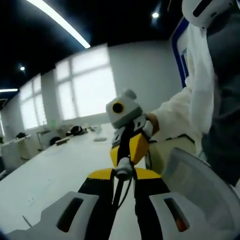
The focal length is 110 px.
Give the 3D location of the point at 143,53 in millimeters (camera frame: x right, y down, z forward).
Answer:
(556, -1621, 2172)

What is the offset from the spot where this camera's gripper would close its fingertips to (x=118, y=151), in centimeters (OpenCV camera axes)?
(-0.9, -0.9, 4.7)

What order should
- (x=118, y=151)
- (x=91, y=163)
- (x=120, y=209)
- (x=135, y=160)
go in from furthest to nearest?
(x=91, y=163)
(x=120, y=209)
(x=118, y=151)
(x=135, y=160)

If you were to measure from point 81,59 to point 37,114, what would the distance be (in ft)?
7.556

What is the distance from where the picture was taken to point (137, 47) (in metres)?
2.151

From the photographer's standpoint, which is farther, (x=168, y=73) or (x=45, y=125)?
(x=45, y=125)

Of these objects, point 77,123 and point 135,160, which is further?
point 77,123

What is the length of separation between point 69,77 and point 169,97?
2.638m

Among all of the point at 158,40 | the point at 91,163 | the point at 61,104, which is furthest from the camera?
the point at 61,104

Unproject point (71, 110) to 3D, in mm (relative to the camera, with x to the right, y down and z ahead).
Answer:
(-1305, -264, 2641)

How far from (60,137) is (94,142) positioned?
817 mm

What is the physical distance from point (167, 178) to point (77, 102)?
270.2 centimetres

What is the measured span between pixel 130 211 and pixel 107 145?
0.748 metres

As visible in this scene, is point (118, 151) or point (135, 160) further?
point (118, 151)

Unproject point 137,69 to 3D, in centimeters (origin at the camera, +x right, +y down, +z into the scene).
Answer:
(40.1, -118.8, 227.5)

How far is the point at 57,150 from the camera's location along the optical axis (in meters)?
1.054

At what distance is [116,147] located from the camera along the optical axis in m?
0.175

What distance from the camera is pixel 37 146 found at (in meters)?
2.597

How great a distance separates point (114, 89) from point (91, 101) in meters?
0.659

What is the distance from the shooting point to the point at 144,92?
2360 mm

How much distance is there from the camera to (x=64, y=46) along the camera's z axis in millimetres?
2082

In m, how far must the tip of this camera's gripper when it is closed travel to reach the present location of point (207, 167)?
0.193

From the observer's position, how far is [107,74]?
238.0cm

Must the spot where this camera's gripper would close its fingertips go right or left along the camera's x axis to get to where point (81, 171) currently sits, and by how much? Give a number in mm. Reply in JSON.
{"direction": "left", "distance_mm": 263}

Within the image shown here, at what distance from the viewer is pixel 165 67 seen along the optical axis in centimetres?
216.9

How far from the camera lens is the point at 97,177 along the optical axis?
0.080 metres

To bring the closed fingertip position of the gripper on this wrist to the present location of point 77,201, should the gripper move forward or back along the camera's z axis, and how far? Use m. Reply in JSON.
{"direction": "back", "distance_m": 0.067}
